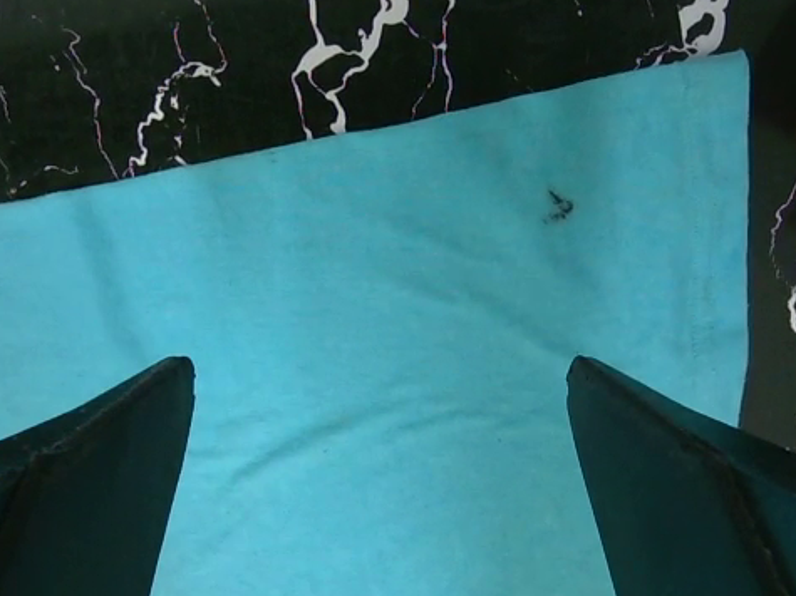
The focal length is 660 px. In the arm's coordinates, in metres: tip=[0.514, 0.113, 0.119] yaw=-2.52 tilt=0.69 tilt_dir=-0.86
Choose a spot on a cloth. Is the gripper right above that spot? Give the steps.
Cloth: pixel (384, 297)
Spot straight below the gripper: (402, 289)
Offset right in the picture: about -0.007 m
Offset up in the picture: about -0.003 m
Picture right, in the arm's axes = (cos(yaw), sin(yaw)) = (cos(-2.52), sin(-2.52)) = (-0.813, -0.582)
Picture up, in the arm's axes = (-sin(yaw), cos(yaw)) = (0.582, -0.813)
Move = offset right * picture right + offset up * picture up = -0.007 * (-0.813, -0.582) + (-0.003) * (0.582, -0.813) = (0.004, 0.007) m
Target = tip + move = (0.514, 0.113) + (0.004, 0.007) = (0.518, 0.120) m
Distance to move = sqrt(0.004^2 + 0.007^2) = 0.008 m
Lined up (within 0.02 m)? 0.008 < 0.02, so yes
